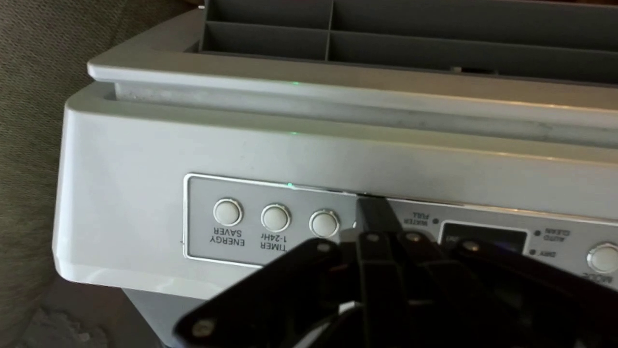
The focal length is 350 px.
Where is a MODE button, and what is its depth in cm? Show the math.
Pixel: (604, 257)
Edge pixels: (602, 244), (602, 273)
Span in pixels = 273 - 244 = 29 px
True span ≈ 1.5 cm
Distance = focal length · true span / span in pixels = 350 · 1.5 / 29 = 18.1 cm
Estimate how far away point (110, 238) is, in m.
0.201
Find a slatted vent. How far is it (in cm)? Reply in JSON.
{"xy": [410, 43], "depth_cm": 21.5}
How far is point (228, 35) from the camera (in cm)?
22.6
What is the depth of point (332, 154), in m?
0.176
